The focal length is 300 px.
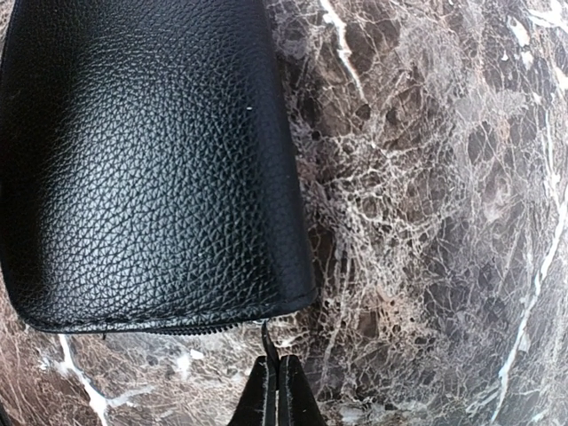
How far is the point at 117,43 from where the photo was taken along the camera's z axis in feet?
0.249

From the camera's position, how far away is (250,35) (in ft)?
0.253

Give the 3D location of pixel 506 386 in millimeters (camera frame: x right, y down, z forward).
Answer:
(123, 92, 112)

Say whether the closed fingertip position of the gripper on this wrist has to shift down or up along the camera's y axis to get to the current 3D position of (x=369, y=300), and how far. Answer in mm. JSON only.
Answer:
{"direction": "up", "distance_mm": 18}

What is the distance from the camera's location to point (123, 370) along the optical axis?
12.1cm

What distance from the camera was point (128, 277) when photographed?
0.075 meters

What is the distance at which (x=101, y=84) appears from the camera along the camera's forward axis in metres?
0.076

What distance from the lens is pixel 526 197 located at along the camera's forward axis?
0.343 ft

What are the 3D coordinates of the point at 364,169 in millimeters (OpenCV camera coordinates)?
(33, -16, 108)

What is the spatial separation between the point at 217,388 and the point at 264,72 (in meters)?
0.126

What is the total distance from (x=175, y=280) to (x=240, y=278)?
0.017 meters

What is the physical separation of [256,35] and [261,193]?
1.81 inches

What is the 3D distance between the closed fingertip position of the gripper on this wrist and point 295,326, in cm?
2.3

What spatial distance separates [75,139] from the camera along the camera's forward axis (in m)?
0.076

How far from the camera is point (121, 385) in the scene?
0.401 feet

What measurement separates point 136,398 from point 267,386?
0.096 meters

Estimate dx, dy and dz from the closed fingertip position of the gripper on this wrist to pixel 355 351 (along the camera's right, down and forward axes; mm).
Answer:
(32, 5, 20)

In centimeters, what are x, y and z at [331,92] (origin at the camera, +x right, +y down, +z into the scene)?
(2.1, -4.5, 10.7)

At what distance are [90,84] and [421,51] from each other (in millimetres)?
123

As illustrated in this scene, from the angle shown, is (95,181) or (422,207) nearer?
(95,181)

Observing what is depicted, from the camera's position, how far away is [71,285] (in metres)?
0.075

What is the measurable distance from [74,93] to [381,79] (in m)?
0.109

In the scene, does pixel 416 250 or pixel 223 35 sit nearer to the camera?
pixel 223 35

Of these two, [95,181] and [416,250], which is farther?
[416,250]

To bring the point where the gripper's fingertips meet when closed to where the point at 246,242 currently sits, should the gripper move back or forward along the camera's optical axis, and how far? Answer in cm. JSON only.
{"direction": "back", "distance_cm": 1.8}
